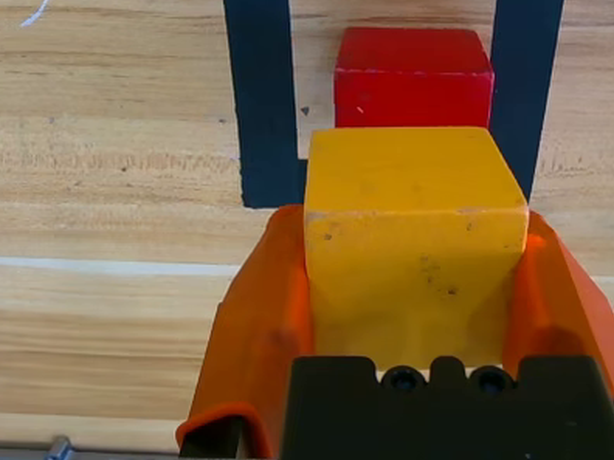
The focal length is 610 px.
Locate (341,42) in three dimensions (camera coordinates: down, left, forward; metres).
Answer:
(-0.058, -0.011, 0.185)

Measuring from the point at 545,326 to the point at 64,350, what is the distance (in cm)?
23.1

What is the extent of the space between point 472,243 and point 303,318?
3.5 cm

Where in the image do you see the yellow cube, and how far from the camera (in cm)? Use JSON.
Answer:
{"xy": [411, 192], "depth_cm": 11.6}

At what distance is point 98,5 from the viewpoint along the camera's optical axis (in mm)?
189

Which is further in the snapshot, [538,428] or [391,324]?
[391,324]

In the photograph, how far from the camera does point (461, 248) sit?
11.5cm

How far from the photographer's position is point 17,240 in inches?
9.70

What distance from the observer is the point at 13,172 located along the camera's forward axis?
0.229 metres

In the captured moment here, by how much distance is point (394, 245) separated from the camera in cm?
11.5

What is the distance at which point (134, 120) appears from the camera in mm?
210

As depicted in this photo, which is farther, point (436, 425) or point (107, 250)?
point (107, 250)

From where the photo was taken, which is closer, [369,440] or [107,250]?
[369,440]

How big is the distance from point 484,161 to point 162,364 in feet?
0.642

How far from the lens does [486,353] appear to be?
130 mm

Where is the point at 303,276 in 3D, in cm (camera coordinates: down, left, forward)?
(0.9, 0.0, 12.1)

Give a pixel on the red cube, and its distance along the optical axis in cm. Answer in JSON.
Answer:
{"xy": [414, 78], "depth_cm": 14.7}

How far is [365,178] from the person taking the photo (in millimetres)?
120

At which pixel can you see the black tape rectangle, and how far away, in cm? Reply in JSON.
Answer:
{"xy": [256, 37], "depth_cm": 18.8}

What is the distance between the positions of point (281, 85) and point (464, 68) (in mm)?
68
